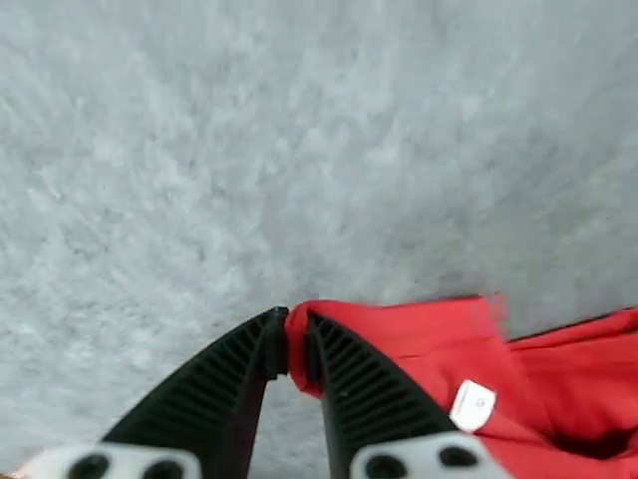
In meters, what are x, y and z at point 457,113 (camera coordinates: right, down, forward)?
(0.052, -0.043, 0.159)

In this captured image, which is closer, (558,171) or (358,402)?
(358,402)

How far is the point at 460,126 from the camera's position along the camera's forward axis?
0.161 meters

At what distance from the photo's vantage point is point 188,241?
0.601 ft

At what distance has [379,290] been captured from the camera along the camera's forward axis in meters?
0.192

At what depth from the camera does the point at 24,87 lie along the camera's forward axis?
15.8 cm

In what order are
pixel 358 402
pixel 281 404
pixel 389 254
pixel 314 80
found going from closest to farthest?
pixel 358 402 → pixel 314 80 → pixel 389 254 → pixel 281 404

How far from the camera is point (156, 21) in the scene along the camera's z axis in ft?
0.486

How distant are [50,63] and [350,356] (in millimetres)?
139

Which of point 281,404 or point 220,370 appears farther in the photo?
point 281,404

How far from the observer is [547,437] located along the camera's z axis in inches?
8.32

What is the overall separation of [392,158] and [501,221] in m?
0.051

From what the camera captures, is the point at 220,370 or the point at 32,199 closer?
the point at 220,370

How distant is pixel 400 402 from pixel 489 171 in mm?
108

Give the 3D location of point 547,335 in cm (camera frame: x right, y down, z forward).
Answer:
(10.6, 4.4, 20.2)

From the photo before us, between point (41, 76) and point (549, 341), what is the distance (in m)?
0.228

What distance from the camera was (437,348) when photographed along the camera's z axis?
0.195 meters

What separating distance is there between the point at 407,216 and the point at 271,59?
0.076m

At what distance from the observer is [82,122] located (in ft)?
0.533

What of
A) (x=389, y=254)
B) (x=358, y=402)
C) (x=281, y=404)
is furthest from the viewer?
(x=281, y=404)

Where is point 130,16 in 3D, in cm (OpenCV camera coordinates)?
(-5.8, -7.1, 14.8)

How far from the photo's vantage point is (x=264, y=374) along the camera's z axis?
116 mm

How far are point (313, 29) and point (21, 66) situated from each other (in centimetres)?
10.0
